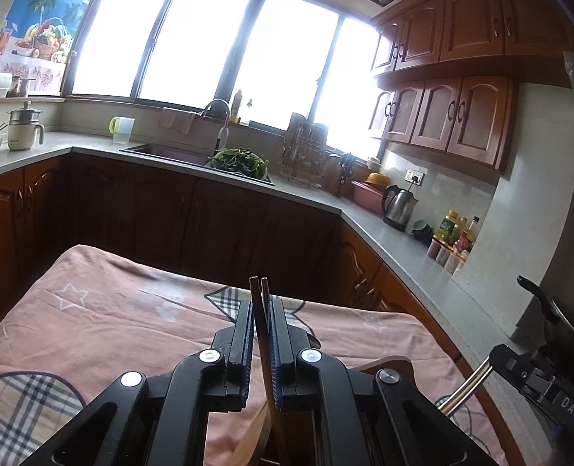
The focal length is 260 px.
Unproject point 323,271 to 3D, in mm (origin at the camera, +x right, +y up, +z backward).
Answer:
(187, -191, -1279)

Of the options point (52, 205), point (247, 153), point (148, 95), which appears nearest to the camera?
point (52, 205)

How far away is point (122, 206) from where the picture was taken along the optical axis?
3.498ft

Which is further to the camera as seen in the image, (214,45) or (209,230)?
(214,45)

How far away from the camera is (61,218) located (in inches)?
37.58

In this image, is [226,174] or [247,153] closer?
[226,174]

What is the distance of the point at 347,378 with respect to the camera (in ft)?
0.227

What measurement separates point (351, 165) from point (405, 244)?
695 millimetres

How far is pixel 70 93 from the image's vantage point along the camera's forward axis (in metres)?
1.260

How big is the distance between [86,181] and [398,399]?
1.404 meters

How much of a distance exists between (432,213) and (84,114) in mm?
2397

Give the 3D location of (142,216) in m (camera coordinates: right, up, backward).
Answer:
(-0.699, 0.087, -1.109)

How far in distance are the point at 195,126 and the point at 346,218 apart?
108.9cm

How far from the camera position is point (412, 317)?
0.563m

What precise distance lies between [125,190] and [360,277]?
3.689 ft

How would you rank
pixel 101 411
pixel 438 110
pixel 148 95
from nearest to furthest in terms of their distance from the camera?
pixel 101 411 → pixel 438 110 → pixel 148 95

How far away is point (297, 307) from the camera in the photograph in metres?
0.473

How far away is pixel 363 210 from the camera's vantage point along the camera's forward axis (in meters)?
1.486

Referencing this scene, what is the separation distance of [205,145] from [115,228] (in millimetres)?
771

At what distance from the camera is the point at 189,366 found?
0.070 m

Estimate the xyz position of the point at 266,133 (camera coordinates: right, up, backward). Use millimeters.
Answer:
(-126, 655, -1595)

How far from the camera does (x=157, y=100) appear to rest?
151.7 centimetres

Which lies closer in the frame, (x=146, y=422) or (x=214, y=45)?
(x=146, y=422)
